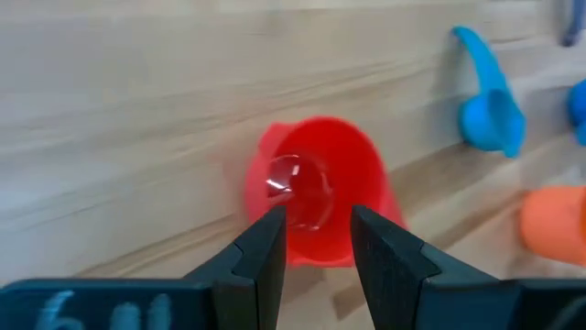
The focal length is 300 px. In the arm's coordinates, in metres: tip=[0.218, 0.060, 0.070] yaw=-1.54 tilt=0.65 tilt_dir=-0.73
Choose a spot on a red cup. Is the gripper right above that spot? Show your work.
Red cup: pixel (316, 170)
Spot straight below the gripper: (248, 211)
Offset right in the picture: about 0.040 m
Offset up in the picture: about 0.026 m
Picture right, in the arm's axes = (cos(yaw), sin(yaw)) = (cos(-1.54), sin(-1.54)) = (0.031, -1.000)
Picture up, in the arm's axes = (-sin(yaw), cos(yaw)) = (1.000, 0.031)
Move = offset right * picture right + offset up * picture up = 0.040 * (0.031, -1.000) + 0.026 * (1.000, 0.031) = (0.027, -0.039) m
Target = tip + move = (0.218, 0.060) + (0.027, -0.039) = (0.245, 0.021) m
Distance to move = sqrt(0.027^2 + (-0.039)^2) = 0.047 m
Lined up (within 0.02 m)? 0.047 >= 0.02, so no
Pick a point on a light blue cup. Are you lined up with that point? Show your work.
Light blue cup: pixel (485, 123)
Spot straight below the gripper: (248, 211)
Offset right in the picture: about 0.204 m
Offset up in the picture: about 0.072 m
Picture right, in the arm's axes = (cos(yaw), sin(yaw)) = (cos(-1.54), sin(-1.54)) = (0.031, -1.000)
Picture up, in the arm's axes = (-sin(yaw), cos(yaw)) = (1.000, 0.031)
Move = offset right * picture right + offset up * picture up = 0.204 * (0.031, -1.000) + 0.072 * (1.000, 0.031) = (0.078, -0.202) m
Target = tip + move = (0.218, 0.060) + (0.078, -0.202) = (0.296, -0.142) m
Distance to move = sqrt(0.078^2 + (-0.202)^2) = 0.217 m
Lined up (within 0.02 m)? 0.217 >= 0.02, so no
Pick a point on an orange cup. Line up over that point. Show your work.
Orange cup: pixel (554, 204)
Spot straight below the gripper: (248, 211)
Offset right in the picture: about 0.301 m
Offset up in the picture: about 0.000 m
Picture right, in the arm's axes = (cos(yaw), sin(yaw)) = (cos(-1.54), sin(-1.54)) = (0.031, -1.000)
Picture up, in the arm's axes = (-sin(yaw), cos(yaw)) = (1.000, 0.031)
Move = offset right * picture right + offset up * picture up = 0.301 * (0.031, -1.000) + 0.000 * (1.000, 0.031) = (0.009, -0.301) m
Target = tip + move = (0.218, 0.060) + (0.009, -0.301) = (0.227, -0.241) m
Distance to move = sqrt(0.009^2 + (-0.301)^2) = 0.301 m
Lined up already (within 0.02 m)? 0.301 >= 0.02, so no
